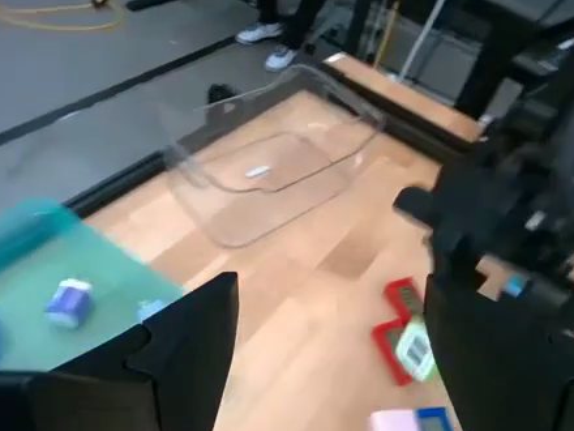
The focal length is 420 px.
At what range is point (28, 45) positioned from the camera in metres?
2.260

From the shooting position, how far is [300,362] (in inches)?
16.64

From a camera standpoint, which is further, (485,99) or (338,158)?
(485,99)

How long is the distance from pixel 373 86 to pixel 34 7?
2609mm

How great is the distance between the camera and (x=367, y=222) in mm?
568

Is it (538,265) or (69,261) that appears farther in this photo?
(69,261)

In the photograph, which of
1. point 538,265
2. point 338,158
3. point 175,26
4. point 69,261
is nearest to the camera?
point 538,265

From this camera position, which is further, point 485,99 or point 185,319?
point 485,99

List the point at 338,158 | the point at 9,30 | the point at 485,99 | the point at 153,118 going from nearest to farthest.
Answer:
1. the point at 338,158
2. the point at 485,99
3. the point at 153,118
4. the point at 9,30

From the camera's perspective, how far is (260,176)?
592 millimetres

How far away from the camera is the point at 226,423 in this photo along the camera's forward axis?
0.373 metres

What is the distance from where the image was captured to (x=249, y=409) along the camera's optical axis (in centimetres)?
38.5

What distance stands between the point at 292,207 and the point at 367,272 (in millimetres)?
131

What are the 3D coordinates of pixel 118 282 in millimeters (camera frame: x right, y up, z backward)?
(-178, -71, -447)

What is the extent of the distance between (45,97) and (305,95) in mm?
1751

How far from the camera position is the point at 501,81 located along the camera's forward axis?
0.936 meters

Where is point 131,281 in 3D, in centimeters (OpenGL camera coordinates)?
(-16.6, -7.0, -45.1)

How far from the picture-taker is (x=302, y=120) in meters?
0.699

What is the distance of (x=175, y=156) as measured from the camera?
1.875 feet

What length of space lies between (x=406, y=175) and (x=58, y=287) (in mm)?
491

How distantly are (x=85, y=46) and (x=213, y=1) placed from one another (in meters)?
1.054

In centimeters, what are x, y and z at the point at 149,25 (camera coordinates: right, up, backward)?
(-85.4, 117.8, -262.3)

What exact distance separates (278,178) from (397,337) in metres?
0.269
